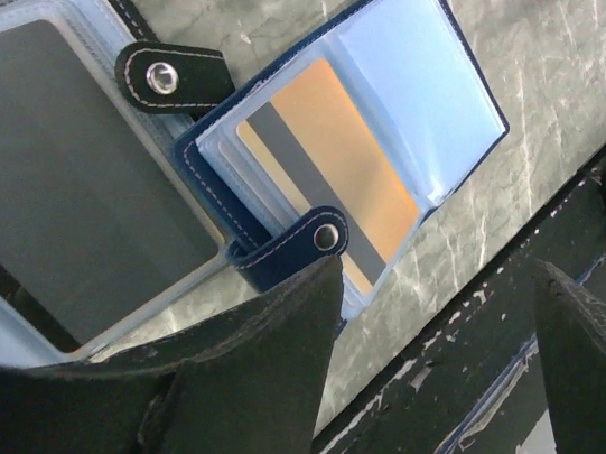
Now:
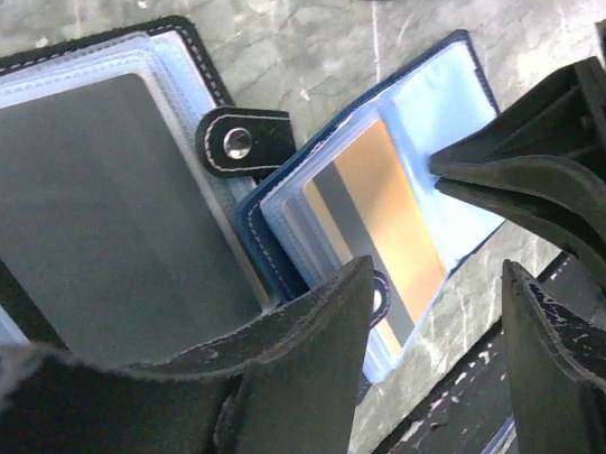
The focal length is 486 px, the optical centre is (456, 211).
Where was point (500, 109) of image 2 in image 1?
[470, 41]
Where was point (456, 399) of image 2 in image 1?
[452, 338]
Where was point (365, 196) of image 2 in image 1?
[314, 136]
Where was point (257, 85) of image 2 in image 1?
[190, 31]
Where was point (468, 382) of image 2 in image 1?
[464, 321]
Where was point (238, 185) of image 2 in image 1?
[171, 121]
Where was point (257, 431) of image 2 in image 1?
on the gripper
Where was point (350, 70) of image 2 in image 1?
[292, 10]
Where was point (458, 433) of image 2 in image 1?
[458, 371]
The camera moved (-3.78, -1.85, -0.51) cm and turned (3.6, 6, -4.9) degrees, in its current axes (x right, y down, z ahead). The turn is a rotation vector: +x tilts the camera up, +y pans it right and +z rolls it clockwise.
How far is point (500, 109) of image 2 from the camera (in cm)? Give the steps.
Match in image 1: (470, 41)
Lens distortion: small
Without the rotation = (470, 41) rotated by (-3.6, -6, 4.9) degrees = (432, 74)
Shift in x = 432 − 500 = -68 px
Pixels from centre = 432 − 456 = -24 px
Depth = (focal length × move right − pixels from centre × move ahead) ÷ shift = (486 × (-3.78) − (-24) × (-0.51)) ÷ (-68) = (-1837.08 − 12.24) ÷ (-68) = -1849.32 ÷ (-68) = 27.2 cm
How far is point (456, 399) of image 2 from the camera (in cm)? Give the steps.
Match in image 1: (452, 338)
Lens distortion: small
Without the rotation = (452, 338) rotated by (-3.6, -6, 4.9) degrees = (388, 369)
Shift in x = 388 − 456 = -68 px
Pixels from centre = 388 − 456 = -68 px
Depth = (focal length × move right − pixels from centre × move ahead) ÷ shift = (486 × (-3.78) − (-68) × (-0.51)) ÷ (-68) = (-1837.08 − 34.68) ÷ (-68) = -1871.76 ÷ (-68) = 27.5 cm
